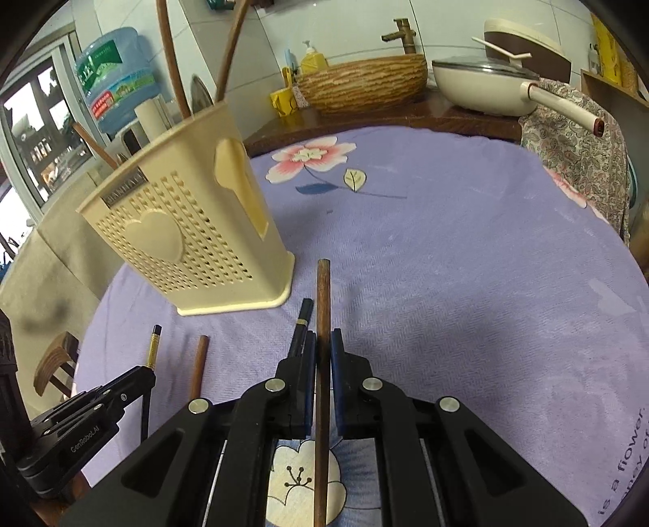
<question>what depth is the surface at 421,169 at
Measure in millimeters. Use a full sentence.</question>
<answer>Relative to the camera, the surface at 421,169 sits at a depth of 272mm.</answer>
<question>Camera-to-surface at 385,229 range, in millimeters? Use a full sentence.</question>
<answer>The z-distance from the camera to the surface at 385,229 is 222mm.</answer>
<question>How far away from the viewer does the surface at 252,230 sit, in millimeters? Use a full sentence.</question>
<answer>The distance between the lens and the surface at 252,230 is 161mm.</answer>
